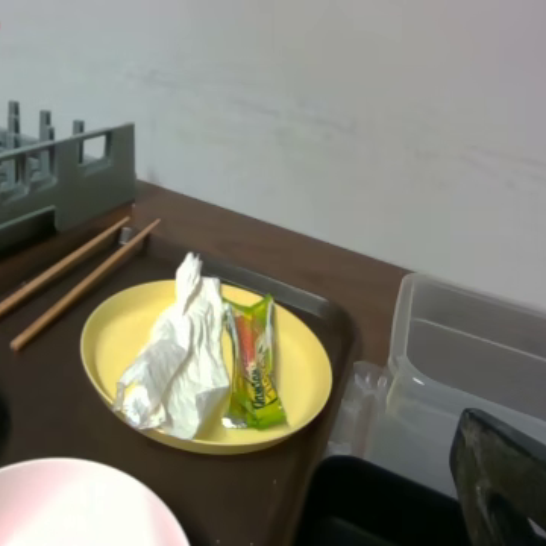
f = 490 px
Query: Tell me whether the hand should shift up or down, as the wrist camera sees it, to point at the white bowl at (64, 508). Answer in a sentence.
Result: For the fingers to point right at the white bowl at (64, 508), the wrist-cam view says move down.
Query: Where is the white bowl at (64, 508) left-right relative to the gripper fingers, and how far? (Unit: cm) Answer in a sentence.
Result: The horizontal offset in the image from the tool tip to the white bowl at (64, 508) is 6.7 cm left.
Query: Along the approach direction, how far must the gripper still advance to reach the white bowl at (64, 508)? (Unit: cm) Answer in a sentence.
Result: In the pointing direction, the distance still to close between the jaws and the white bowl at (64, 508) is 9.4 cm.
